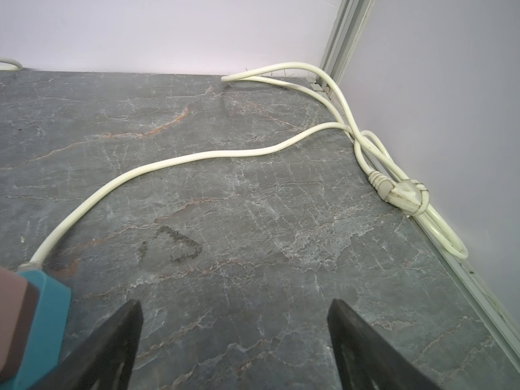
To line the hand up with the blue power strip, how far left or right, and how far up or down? 4.0 in to the left, 1.6 in down
